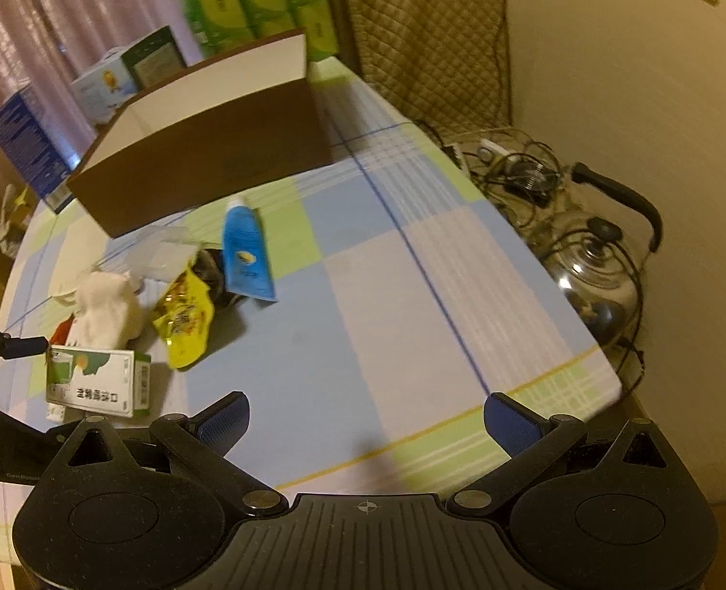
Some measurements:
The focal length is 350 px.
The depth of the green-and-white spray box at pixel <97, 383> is 24.1 centimeters.
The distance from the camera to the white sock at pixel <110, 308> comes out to 27.4 centimeters.
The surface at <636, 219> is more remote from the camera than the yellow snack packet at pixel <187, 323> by 26.4 centimeters.
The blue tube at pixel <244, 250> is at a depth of 32.5 centimeters.
